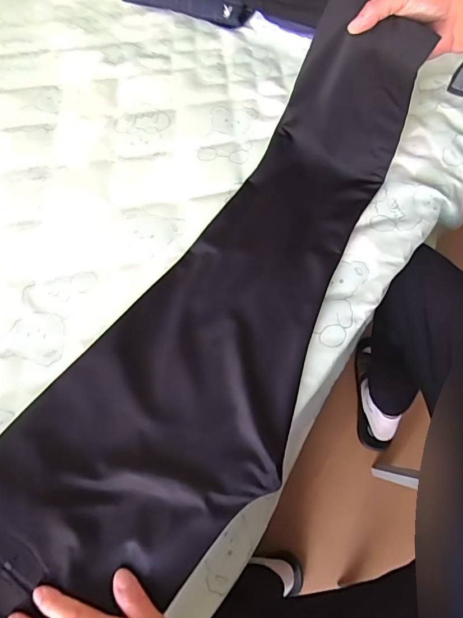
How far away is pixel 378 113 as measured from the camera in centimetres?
50.6

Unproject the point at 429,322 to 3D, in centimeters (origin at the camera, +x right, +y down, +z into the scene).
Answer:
(32.0, 1.6, 64.3)

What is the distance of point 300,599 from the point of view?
0.491 metres

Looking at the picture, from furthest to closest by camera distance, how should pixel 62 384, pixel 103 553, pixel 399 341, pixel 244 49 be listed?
pixel 244 49
pixel 399 341
pixel 62 384
pixel 103 553

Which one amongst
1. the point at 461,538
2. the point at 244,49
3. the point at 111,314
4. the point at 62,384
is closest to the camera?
the point at 461,538

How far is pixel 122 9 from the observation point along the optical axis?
0.851 m

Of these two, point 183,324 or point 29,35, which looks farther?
point 29,35

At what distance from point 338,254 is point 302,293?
81 millimetres

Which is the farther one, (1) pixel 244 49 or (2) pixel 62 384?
(1) pixel 244 49

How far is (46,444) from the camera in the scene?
48.5cm

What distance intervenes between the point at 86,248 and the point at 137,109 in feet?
1.000

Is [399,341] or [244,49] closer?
[399,341]

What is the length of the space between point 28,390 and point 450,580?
497mm

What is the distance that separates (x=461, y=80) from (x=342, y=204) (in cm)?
21.0

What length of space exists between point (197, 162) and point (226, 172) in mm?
55

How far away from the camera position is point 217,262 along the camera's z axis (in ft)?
1.819

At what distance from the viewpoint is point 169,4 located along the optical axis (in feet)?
2.666

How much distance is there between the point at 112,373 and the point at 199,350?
10.7 centimetres

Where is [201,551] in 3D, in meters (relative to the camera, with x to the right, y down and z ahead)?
(-0.028, 0.243, 0.444)

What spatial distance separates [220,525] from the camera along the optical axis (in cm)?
45.0

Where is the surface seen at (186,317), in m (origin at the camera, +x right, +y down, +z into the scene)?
(-0.056, 0.006, 0.530)

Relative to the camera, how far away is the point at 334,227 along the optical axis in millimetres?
567

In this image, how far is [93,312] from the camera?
0.572 meters
